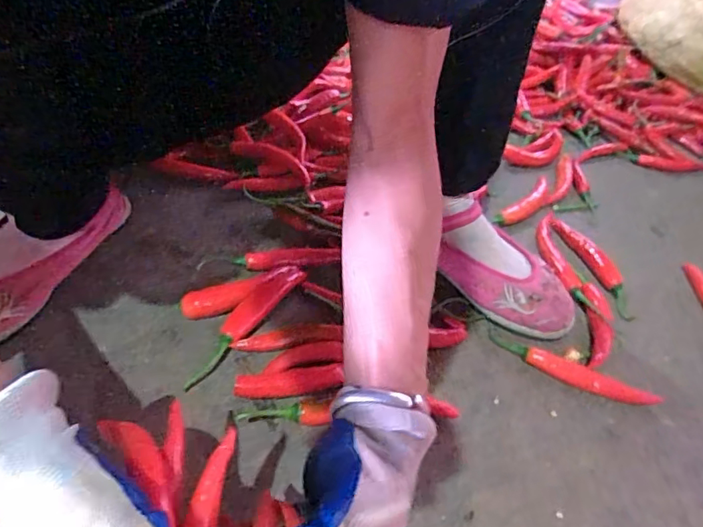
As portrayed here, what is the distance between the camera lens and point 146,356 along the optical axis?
432 mm

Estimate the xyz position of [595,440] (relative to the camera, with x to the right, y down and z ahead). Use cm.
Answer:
(19.7, 14.3, 42.4)

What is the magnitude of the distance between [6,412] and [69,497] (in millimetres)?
49

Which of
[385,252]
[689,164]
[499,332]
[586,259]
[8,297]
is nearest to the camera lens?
[385,252]

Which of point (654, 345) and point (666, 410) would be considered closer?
point (666, 410)

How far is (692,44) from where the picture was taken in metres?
0.94

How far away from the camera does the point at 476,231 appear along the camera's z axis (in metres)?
0.52

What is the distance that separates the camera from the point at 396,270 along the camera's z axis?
0.34 m

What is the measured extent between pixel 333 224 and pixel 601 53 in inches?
26.07

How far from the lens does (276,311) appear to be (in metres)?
0.48

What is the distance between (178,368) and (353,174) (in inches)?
8.49

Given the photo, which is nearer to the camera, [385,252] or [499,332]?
[385,252]

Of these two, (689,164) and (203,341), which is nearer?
(203,341)

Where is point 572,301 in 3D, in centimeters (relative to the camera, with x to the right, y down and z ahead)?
(21.5, 3.7, 51.2)

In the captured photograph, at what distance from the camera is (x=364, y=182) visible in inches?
14.39

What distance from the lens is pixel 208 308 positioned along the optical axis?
460mm

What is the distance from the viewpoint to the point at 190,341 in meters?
0.45

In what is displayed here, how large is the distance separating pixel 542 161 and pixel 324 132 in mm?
305

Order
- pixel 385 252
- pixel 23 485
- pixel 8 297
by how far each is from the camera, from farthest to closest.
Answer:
pixel 8 297, pixel 385 252, pixel 23 485

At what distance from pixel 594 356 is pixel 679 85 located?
2.274ft

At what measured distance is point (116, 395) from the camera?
403 mm

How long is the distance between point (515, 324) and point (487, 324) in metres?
0.03

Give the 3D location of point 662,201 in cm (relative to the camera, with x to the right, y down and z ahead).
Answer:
(42.0, -8.4, 71.4)
